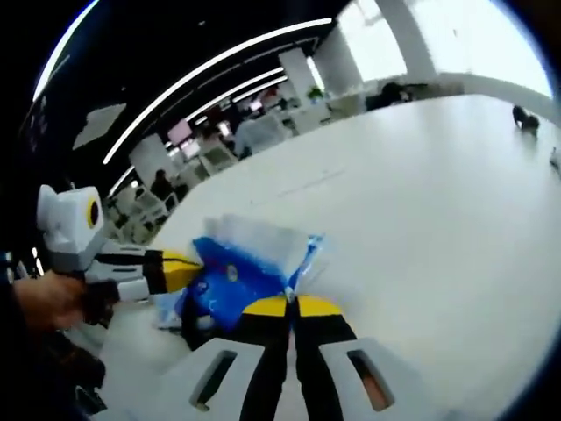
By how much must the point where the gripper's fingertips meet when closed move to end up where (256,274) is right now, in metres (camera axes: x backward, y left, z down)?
(-0.014, 0.038, -0.006)

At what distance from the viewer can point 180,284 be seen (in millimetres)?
149

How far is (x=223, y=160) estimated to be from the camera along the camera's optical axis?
246.0 cm

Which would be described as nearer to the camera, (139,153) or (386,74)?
(386,74)

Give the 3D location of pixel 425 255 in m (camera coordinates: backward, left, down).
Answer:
(-0.170, -0.158, 0.049)

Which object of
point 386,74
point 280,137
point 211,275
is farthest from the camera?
point 386,74

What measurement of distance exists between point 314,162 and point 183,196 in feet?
10.296

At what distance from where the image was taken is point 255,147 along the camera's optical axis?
7.146 feet

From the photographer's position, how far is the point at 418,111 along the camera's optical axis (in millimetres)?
596

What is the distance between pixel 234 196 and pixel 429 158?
55.0 cm

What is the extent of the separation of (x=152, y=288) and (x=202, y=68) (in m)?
4.377

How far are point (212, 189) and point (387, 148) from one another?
689mm

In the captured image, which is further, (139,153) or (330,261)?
(139,153)

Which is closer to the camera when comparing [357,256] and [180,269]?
[180,269]

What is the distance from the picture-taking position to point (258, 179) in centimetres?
60.2

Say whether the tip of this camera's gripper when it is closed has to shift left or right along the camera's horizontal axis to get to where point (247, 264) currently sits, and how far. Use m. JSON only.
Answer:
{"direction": "left", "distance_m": 0.046}

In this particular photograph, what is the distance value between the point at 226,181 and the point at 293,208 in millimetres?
510

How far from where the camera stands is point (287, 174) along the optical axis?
52.3 cm

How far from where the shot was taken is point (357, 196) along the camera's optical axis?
0.315 meters

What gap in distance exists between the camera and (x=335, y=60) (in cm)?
362.2

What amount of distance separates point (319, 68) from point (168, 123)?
4987 mm

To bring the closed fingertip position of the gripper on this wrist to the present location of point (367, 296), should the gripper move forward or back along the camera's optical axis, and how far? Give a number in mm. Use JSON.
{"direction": "forward", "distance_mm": 42}

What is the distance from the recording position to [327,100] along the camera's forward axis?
269.8 cm

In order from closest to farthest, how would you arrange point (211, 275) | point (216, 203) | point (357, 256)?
point (211, 275), point (357, 256), point (216, 203)

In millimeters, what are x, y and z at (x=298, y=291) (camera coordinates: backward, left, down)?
(-211, -11, 94)

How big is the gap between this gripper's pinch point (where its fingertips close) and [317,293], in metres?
0.084

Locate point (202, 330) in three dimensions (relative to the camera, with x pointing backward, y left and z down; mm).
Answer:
(-200, 121, 161)
